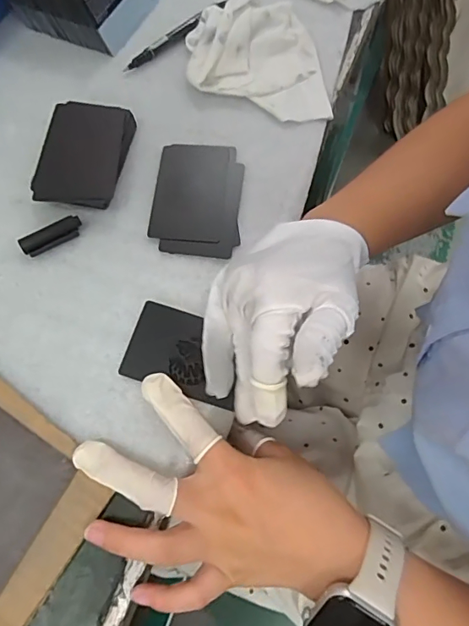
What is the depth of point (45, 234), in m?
0.338
